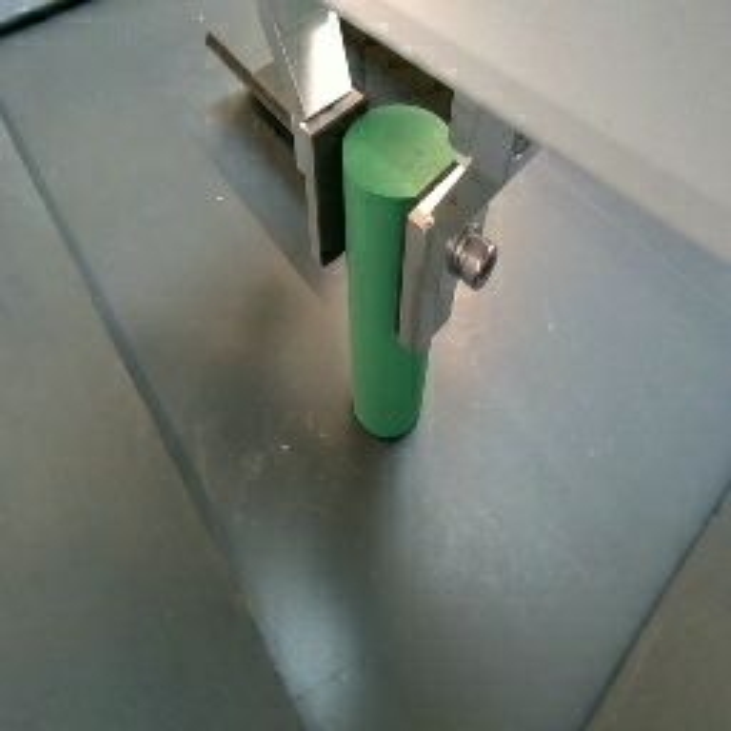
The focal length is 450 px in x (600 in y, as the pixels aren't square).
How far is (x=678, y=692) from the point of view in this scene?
0.14m

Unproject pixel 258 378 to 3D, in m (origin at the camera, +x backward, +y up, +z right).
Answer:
(-0.212, -0.005, -0.047)

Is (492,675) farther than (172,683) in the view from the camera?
Yes

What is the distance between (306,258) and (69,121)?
0.638ft

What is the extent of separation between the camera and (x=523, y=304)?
22.9cm

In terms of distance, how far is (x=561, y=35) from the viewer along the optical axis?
6.4 centimetres

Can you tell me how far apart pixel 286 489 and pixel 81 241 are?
0.17 m

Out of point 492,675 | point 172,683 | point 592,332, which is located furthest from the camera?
point 592,332

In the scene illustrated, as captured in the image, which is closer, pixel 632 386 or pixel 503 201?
pixel 632 386

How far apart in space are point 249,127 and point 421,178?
20.7cm

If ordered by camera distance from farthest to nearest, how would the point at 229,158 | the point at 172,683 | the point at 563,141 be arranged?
the point at 229,158 → the point at 172,683 → the point at 563,141

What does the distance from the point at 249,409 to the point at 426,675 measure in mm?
111

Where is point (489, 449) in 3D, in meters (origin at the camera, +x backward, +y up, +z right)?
(-0.195, -0.028, 0.058)

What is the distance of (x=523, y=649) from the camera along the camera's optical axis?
0.16m

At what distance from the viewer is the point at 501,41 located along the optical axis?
0.231 ft

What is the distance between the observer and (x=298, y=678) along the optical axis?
0.520 ft

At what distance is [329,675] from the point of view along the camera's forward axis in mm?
159

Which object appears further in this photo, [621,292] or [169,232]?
[169,232]

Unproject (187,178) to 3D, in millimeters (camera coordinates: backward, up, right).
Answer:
(-273, 86, -105)

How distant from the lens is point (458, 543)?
0.18 metres

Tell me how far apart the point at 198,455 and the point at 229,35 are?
0.27 m

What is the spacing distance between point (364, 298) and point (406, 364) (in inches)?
1.23

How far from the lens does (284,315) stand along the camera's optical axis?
228mm
